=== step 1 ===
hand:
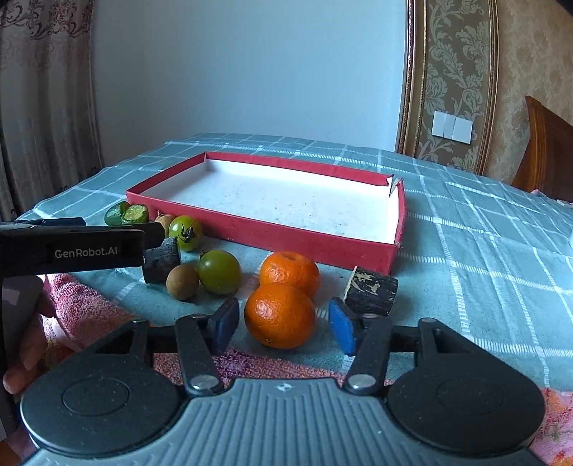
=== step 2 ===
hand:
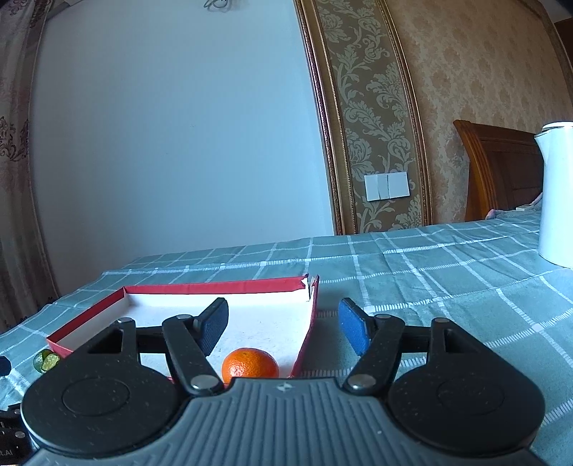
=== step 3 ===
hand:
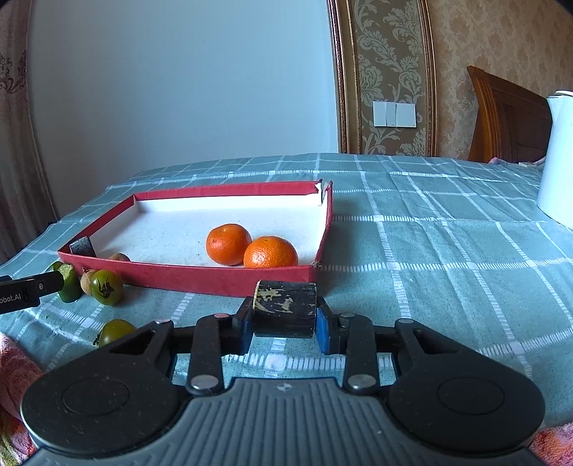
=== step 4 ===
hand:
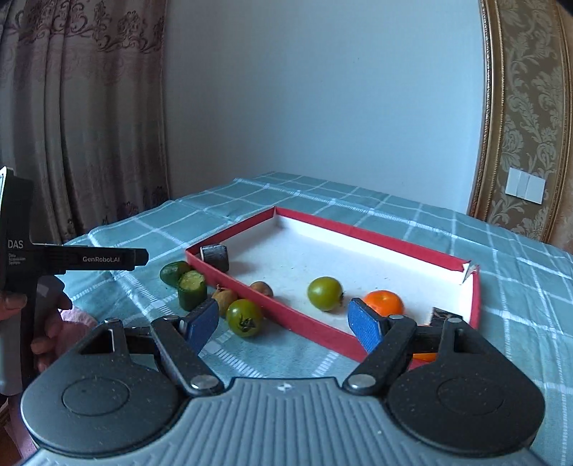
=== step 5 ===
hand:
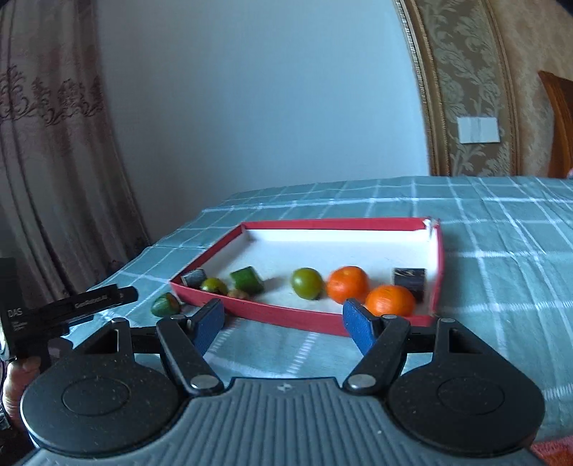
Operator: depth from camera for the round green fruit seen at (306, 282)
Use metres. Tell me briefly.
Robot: It's 0.282 metres away.
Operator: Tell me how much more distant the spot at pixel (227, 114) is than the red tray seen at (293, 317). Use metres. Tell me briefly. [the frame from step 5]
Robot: Around 0.658 metres deeper.
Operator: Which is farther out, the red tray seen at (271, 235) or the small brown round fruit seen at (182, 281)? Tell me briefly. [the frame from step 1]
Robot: I'd go with the red tray.
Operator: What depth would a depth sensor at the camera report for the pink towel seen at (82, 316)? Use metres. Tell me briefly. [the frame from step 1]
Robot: The pink towel seen at (82, 316) sits about 0.151 metres away.
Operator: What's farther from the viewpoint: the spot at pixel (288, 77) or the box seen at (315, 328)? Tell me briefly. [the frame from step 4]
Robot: The spot at pixel (288, 77) is deeper.
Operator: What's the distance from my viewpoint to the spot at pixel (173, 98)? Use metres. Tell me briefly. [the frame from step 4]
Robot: Roughly 0.972 metres.
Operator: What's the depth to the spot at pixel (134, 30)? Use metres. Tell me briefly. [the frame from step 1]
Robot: That's 0.698 metres.
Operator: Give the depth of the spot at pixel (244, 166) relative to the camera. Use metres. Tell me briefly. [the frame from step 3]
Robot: That's 0.625 metres.
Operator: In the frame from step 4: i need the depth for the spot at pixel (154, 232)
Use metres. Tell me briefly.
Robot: The camera is 0.425 metres from the spot at pixel (154, 232).
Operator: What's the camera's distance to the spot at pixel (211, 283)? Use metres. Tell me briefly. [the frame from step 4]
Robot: Roughly 0.288 metres from the viewpoint.
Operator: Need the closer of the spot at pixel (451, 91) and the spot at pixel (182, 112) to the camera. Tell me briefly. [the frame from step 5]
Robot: the spot at pixel (451, 91)
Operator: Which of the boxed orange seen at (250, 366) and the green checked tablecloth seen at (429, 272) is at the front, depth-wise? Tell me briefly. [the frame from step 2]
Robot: It's the boxed orange.
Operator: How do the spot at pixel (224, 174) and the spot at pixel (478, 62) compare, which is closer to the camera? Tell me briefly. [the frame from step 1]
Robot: The spot at pixel (224, 174), I think.
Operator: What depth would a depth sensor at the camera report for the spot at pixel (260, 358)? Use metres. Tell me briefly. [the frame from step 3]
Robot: Maybe 0.163 metres.
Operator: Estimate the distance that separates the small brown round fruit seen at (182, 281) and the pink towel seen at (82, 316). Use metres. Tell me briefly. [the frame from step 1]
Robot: Around 0.086 metres.
